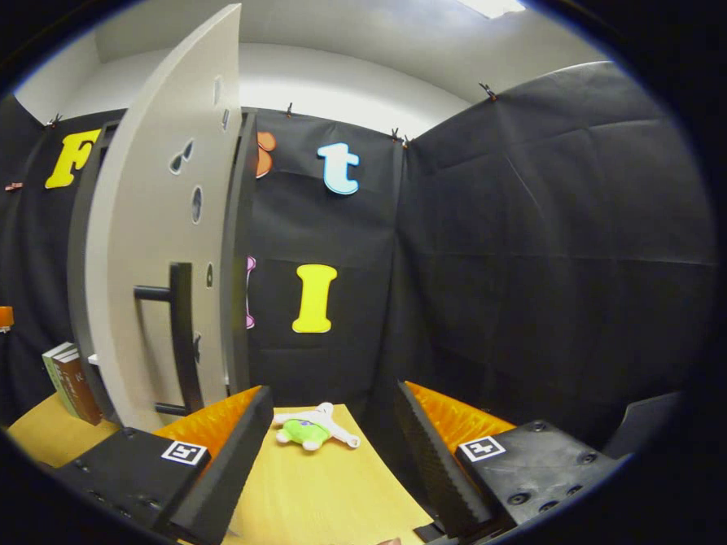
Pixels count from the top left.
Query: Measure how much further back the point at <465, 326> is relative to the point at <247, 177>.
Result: Just about 0.295 meters.
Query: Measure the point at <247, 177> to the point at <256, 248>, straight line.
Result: 0.409 meters or so.
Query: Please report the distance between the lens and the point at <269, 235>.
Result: Its depth is about 0.843 meters.
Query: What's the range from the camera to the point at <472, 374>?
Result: Maybe 0.687 meters.
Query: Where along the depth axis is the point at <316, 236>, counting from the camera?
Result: 0.922 meters.
